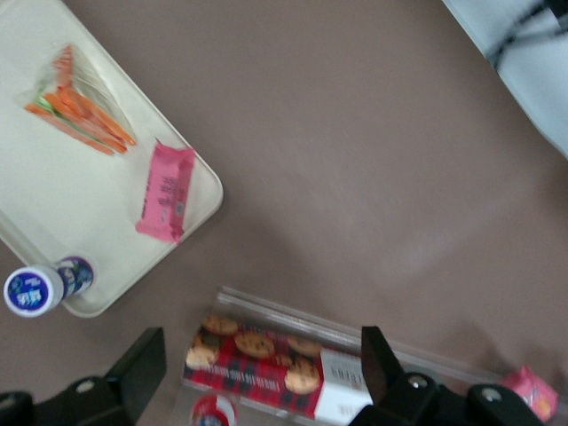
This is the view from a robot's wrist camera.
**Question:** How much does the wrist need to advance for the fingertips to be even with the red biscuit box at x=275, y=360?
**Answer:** Approx. 20.0 cm.

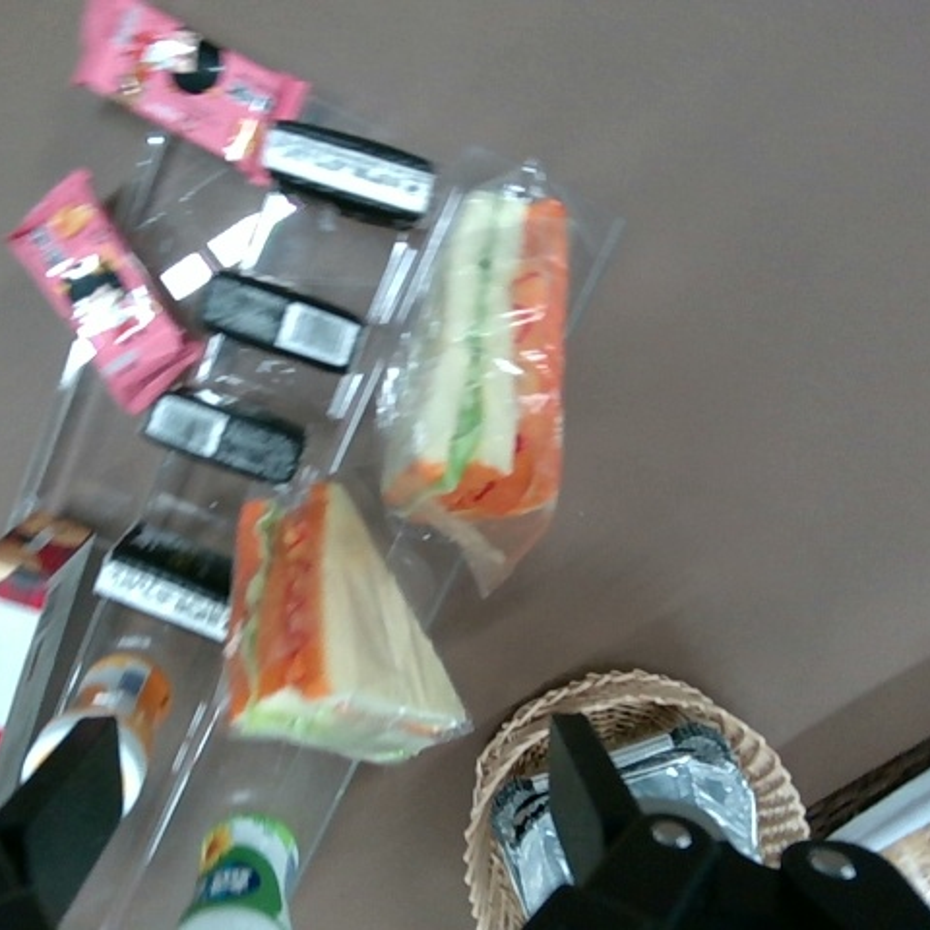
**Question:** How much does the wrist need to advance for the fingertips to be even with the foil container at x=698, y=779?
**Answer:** Approx. 28.5 cm.

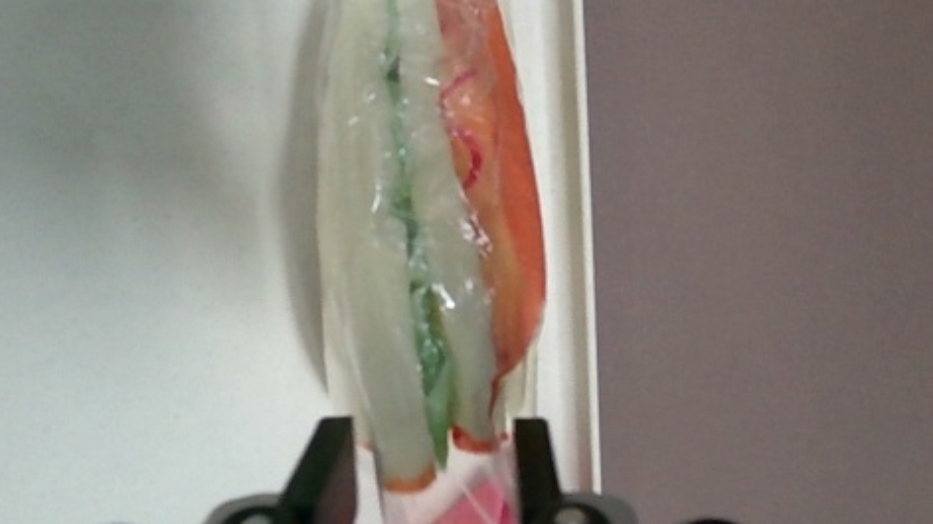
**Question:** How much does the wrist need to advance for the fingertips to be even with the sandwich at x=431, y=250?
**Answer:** Approx. 2.0 cm.

